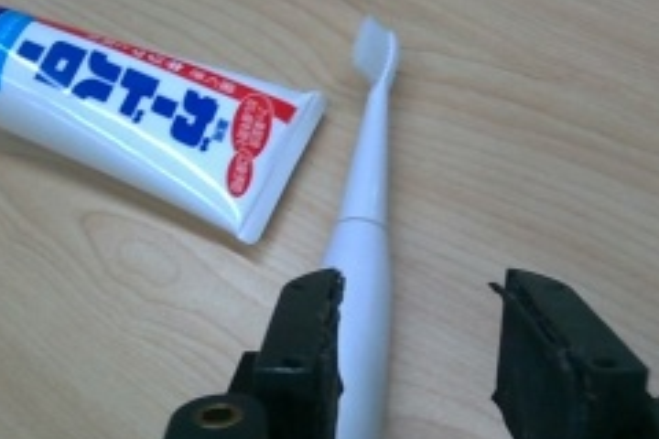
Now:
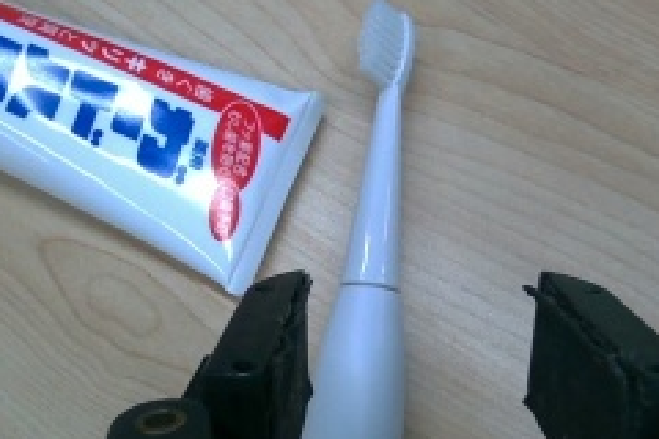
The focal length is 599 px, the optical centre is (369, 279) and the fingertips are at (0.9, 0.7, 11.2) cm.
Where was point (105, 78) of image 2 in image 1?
[149, 74]
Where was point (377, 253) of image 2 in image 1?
[369, 196]
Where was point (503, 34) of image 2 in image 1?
[473, 53]
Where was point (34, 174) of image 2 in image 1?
[83, 150]
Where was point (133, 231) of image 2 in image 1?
[159, 193]
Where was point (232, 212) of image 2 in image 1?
[245, 174]
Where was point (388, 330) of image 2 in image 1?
[379, 260]
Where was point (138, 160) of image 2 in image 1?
[171, 133]
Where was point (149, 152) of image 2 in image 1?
[180, 127]
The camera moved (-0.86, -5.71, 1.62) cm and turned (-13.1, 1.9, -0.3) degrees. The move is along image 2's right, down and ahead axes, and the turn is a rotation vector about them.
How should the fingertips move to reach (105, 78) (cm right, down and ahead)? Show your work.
Same point in image 1: (149, 74)
Lens distortion: small
With the camera's turn undone = (149, 74) rotated by (13.1, -1.9, 0.3) degrees = (100, -101)
Shift in y = -101 - 78 = -179 px
Pixels from centre = -101 - 279 = -380 px
Depth = (focal length * move down - pixels from centre * move ahead) / shift = (599 * (-5.71) - (-380) * 1.62) / (-179) = (-3420.29 - (-615.6)) / (-179) = -2804.69 / (-179) = 15.7 cm
Right of the camera = (x - centre x) * depth / focal length = (105 - 369) * 15.7 / 599 = -6.9 cm
Down from the camera = (y - centre y) * depth / focal length = (78 - 279) * 15.7 / 599 = -5.3 cm
From the fingertips = (right, down, depth) - fingertips = (-6.9, -5.3, 15.7) - (0.9, 0.7, 11.2) = (-7.8, -6.0, 4.5) cm
Between the fingers? no
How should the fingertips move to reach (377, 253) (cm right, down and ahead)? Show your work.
Same point in image 1: (369, 196)
Lens distortion: small
With the camera's turn undone = (369, 196) rotated by (13.1, -1.9, 0.3) degrees = (349, 49)
Shift in y = 49 - 253 = -204 px
Pixels from centre = 49 - 279 = -230 px
Depth = (focal length * move down - pixels from centre * move ahead) / shift = (599 * (-5.71) - (-230) * 1.62) / (-204) = (-3420.29 - (-372.6)) / (-204) = -3047.69 / (-204) = 14.9 cm
Right of the camera = (x - centre x) * depth / focal length = (377 - 369) * 14.9 / 599 = 0.2 cm
Down from the camera = (y - centre y) * depth / focal length = (253 - 279) * 14.9 / 599 = -0.6 cm
From the fingertips = (right, down, depth) - fingertips = (0.2, -0.6, 14.9) - (0.9, 0.7, 11.2) = (-0.7, -1.3, 3.7) cm
Between the fingers? no
